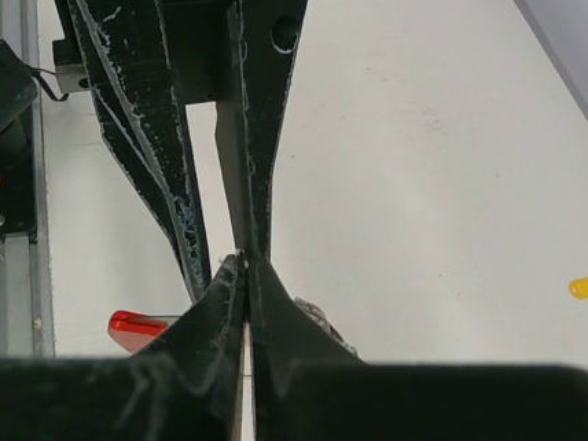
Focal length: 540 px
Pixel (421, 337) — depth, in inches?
about 21.8 in
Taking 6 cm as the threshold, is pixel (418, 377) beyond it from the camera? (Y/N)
N
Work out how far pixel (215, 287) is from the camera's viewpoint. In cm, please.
about 11.4 cm
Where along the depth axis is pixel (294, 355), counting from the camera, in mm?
about 81 mm
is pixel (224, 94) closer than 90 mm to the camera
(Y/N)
N
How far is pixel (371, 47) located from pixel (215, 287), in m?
about 0.677 m
